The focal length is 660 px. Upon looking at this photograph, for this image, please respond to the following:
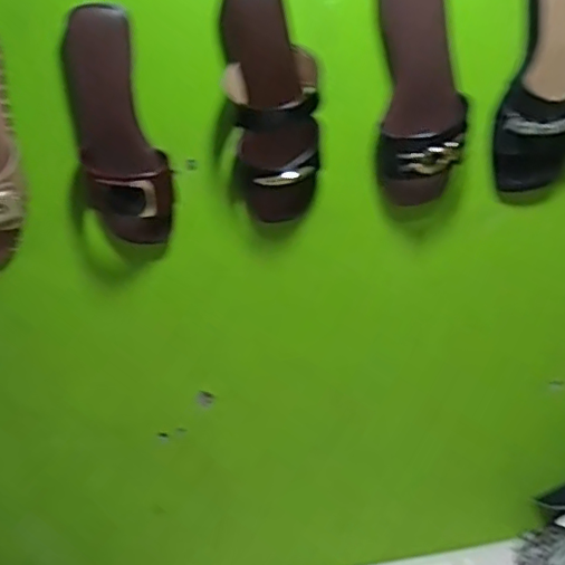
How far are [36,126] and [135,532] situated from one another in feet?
1.893

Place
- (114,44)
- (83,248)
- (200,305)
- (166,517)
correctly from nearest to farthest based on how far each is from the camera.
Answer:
(114,44), (83,248), (200,305), (166,517)

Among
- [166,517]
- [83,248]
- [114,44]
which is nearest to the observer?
[114,44]

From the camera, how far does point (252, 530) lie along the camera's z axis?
93.7cm

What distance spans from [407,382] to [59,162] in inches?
20.39

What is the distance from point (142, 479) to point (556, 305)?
571mm

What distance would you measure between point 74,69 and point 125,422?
441 mm

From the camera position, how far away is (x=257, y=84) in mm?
624

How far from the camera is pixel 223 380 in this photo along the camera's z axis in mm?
836

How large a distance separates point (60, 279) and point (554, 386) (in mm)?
639

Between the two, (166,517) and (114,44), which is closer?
(114,44)

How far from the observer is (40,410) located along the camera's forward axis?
0.864 metres

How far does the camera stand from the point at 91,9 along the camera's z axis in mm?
562

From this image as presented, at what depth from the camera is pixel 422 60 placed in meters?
0.649

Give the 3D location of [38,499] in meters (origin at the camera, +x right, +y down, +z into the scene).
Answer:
(-0.350, 0.312, 0.930)

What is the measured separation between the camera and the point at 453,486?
3.148 ft

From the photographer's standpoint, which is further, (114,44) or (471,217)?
(471,217)

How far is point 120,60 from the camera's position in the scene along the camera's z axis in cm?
59.8

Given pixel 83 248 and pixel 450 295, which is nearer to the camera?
pixel 83 248

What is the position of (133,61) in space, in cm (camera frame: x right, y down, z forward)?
(-13.8, -20.3, 60.7)

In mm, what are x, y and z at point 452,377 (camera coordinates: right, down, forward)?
(223, 126, 885)

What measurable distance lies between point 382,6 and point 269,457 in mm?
577

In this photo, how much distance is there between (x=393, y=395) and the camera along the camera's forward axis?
35.26 inches
